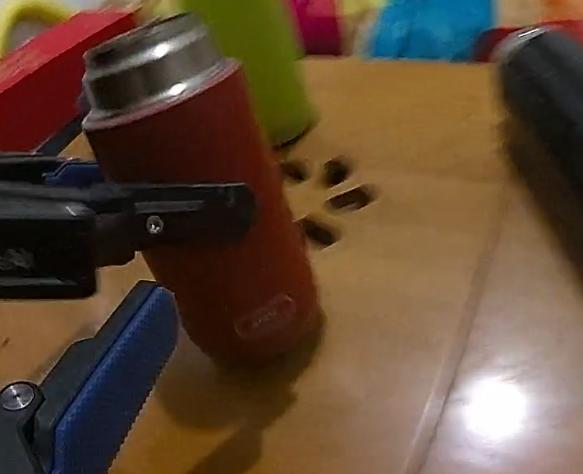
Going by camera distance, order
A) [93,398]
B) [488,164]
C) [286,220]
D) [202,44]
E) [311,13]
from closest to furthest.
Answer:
[93,398] < [202,44] < [286,220] < [488,164] < [311,13]

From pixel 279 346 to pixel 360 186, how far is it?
0.382ft

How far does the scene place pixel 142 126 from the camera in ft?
0.47

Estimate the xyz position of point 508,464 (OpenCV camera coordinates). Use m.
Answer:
(0.072, 0.085, 0.157)

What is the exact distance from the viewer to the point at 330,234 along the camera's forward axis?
0.26 meters

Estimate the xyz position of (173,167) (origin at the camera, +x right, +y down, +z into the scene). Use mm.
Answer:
(-36, -20, 150)

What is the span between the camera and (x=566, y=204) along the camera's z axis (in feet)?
0.74

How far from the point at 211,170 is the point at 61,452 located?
0.324 feet

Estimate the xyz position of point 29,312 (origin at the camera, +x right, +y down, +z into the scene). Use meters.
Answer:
(-0.163, 0.052, 0.284)

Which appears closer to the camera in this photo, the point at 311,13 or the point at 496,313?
the point at 496,313

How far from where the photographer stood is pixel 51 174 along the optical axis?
188mm

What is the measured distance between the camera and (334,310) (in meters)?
0.23

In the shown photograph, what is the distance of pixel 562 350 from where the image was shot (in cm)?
17.9

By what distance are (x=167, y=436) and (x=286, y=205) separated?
114 mm

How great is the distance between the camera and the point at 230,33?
270 millimetres

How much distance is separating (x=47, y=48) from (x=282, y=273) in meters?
0.62

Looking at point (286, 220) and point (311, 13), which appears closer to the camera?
point (286, 220)

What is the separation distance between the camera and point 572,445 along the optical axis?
6.01 inches

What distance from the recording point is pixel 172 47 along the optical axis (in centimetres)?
14.3

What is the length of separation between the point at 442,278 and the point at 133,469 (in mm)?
162

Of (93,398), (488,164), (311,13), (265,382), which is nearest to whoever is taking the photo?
(93,398)

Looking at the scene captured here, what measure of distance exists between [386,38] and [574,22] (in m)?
0.21

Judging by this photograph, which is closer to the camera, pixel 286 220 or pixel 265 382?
pixel 286 220
